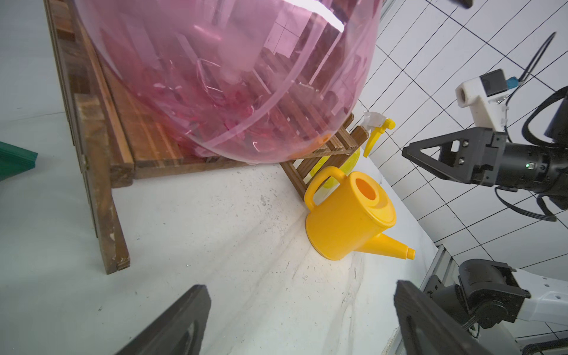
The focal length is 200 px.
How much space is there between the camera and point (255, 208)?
1.025ft

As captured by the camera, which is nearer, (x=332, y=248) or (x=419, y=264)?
(x=332, y=248)

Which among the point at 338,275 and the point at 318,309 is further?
the point at 338,275

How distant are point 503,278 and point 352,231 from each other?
0.294 m

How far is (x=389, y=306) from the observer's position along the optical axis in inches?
14.15

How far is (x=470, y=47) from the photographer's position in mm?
552

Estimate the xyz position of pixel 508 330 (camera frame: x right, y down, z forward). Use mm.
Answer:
(601, 397, 545)

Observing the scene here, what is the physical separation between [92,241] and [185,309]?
7.01 inches

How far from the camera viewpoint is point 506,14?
0.502 metres

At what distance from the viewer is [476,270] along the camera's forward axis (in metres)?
0.357

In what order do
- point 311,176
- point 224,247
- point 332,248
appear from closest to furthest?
point 224,247 → point 332,248 → point 311,176

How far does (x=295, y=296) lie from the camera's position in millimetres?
269

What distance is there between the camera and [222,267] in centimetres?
23.6

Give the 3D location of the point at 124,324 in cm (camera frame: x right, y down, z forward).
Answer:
(-13.9, 11.6, 16.7)

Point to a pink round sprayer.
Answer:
[234,77]

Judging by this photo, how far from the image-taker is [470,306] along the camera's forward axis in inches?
13.47

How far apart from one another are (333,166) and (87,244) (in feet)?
0.971

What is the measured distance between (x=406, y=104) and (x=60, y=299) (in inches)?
32.60
